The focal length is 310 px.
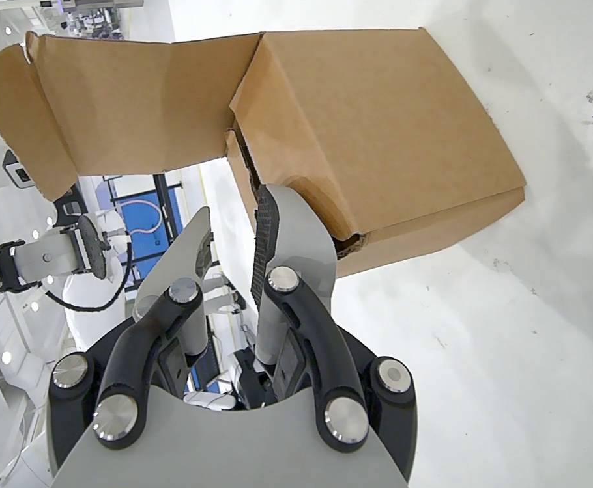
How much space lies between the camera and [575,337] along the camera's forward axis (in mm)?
133

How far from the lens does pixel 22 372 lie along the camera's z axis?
390.8cm

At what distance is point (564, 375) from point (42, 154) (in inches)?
9.01

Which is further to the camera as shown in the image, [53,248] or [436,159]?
[53,248]

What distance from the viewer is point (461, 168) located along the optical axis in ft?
0.376

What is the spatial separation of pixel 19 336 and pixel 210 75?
18.304 ft

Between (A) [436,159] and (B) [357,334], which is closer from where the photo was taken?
(A) [436,159]

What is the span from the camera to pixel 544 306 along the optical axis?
0.140 meters

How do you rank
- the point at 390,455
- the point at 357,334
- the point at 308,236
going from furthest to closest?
the point at 357,334
the point at 308,236
the point at 390,455

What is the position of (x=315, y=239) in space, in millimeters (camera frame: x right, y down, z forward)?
(4, -1, 97)

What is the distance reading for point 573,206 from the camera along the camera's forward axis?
0.389 ft

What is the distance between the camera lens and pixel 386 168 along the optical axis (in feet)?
0.334

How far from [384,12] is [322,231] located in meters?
0.135

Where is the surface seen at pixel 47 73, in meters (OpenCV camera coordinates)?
(-0.079, -0.053, 0.082)

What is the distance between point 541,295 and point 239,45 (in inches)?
6.05

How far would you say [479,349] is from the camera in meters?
0.176

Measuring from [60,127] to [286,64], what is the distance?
92mm

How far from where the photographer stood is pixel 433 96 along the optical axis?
0.387 feet

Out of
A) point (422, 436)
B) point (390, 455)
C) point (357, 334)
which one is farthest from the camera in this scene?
point (357, 334)

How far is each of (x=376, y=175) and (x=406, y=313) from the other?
142mm

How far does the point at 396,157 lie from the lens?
10.4 cm

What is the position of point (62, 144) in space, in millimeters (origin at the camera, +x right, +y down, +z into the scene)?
(-98, -40, 114)
